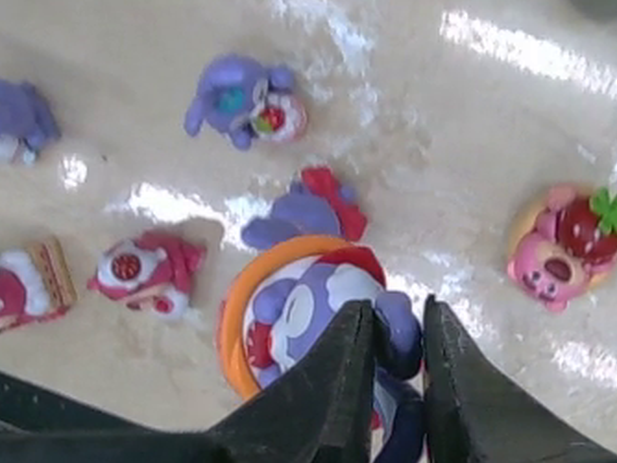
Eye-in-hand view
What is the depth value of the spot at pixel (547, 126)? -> 35.5 cm
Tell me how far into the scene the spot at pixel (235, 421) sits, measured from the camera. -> 8.5 cm
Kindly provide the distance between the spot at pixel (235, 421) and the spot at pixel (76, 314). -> 36.4 cm
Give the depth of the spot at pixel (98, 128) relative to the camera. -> 40.7 cm
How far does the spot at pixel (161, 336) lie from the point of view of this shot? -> 41.9 cm
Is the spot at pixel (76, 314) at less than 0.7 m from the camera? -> yes
